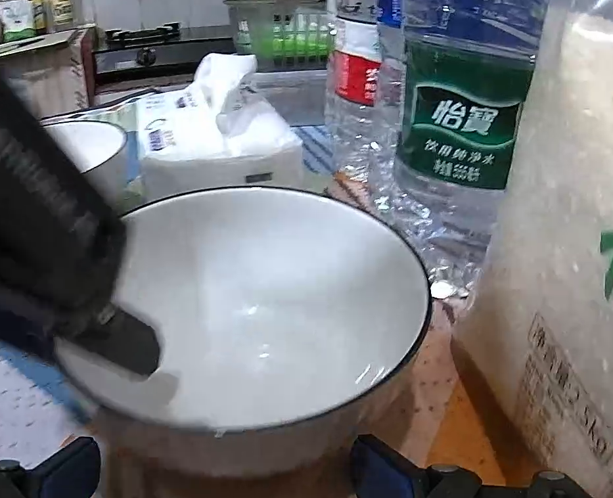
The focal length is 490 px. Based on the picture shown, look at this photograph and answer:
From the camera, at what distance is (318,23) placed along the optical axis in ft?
1.31

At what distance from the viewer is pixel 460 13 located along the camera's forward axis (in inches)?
6.94

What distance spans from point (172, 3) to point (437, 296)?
1553 mm

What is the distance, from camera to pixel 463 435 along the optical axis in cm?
16.9

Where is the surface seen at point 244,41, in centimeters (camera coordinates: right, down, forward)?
(-5.2, -19.9, 43.7)

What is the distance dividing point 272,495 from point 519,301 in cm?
9.9

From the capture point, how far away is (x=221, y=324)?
0.621 feet

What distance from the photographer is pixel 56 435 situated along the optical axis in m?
0.16

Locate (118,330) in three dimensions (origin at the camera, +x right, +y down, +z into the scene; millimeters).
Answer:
(-48, 20, 117)

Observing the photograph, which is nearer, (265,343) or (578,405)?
(578,405)

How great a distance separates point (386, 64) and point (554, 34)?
0.14m

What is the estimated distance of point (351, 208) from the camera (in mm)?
185

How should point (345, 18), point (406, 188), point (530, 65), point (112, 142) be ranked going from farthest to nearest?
point (345, 18) → point (112, 142) → point (406, 188) → point (530, 65)

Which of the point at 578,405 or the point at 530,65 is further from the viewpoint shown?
the point at 530,65

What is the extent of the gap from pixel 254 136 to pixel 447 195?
0.404 ft

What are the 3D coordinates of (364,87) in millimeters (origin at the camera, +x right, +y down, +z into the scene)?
(41, -107, 311)

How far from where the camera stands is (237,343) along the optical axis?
186 mm

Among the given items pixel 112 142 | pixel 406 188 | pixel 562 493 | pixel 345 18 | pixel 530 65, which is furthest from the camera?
pixel 345 18

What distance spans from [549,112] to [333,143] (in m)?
0.24

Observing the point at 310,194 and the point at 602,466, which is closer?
the point at 602,466

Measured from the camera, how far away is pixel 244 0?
0.46m

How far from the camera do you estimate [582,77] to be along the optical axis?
0.344 ft
